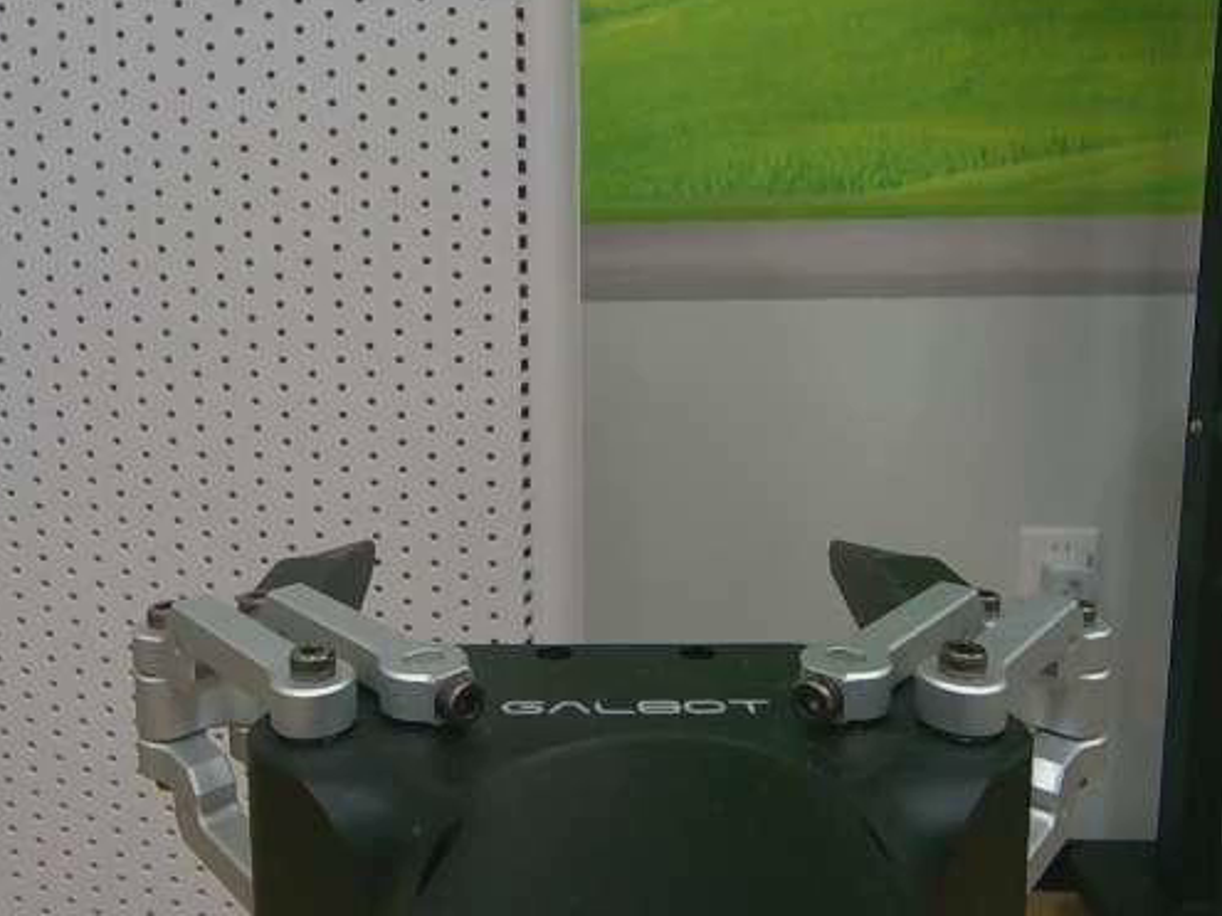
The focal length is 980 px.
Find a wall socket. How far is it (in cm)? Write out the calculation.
Position in the image: (1057, 556)
Opposite edges: (1021, 561), (1100, 564)
Size in the image = √((1100 - 1021)² + (564 - 561)²) = 79 px
Real size ≈ 8.3 cm
Depth = focal length × real size / size in the image = 980 × 8.3 / 79 = 103.0 cm
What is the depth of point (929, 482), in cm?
107.7
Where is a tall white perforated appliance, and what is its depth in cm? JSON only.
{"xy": [169, 107], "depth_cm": 54.0}
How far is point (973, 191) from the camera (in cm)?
102.7
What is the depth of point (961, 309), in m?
1.047
